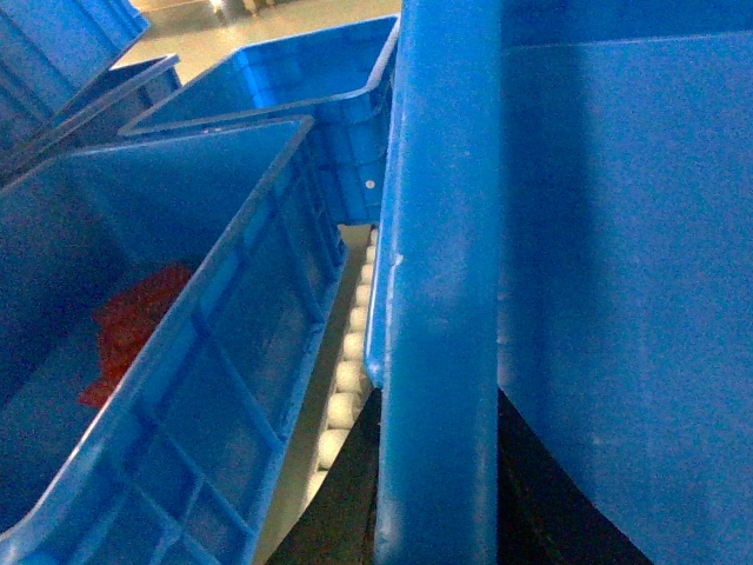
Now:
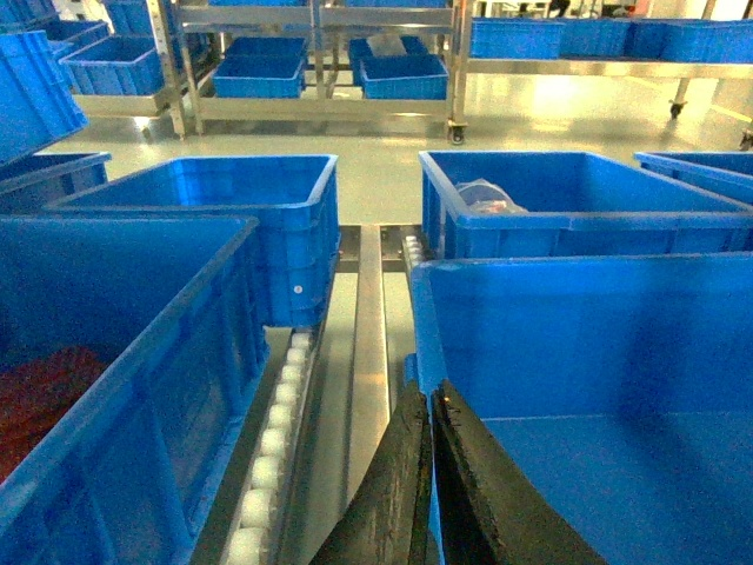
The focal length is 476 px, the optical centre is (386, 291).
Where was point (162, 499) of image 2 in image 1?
[247, 417]
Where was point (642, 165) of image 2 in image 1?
out of view
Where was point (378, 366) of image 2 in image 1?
hidden
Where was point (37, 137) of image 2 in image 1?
[104, 53]
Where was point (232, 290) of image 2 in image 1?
[293, 202]
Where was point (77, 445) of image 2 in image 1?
[142, 397]
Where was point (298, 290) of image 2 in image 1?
[370, 185]
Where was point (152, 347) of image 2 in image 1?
[204, 290]
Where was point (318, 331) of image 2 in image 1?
hidden
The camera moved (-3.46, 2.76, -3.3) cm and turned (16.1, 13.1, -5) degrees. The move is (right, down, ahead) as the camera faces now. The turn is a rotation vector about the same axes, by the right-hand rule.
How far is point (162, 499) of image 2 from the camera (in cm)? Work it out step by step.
Match in image 1: (247, 417)
Lens distortion: small
With the camera's turn undone = (247, 417) rotated by (-16.1, -13.1, 5) degrees = (68, 580)
Parallax in x = 68 − 162 = -94 px
Pixels from centre = 68 − 386 = -318 px
Depth = (focal length × move right − pixels from centre × move ahead) ÷ parallax = (476 × (-3.46) − (-318) × (-3.3)) ÷ (-94) = (-1646.96 − 1049.4) ÷ (-94) = -2696.36 ÷ (-94) = 28.7 cm
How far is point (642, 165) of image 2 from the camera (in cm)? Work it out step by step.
Match in image 1: out of view, so can't triangulate
Depth ≈ 92.8 cm
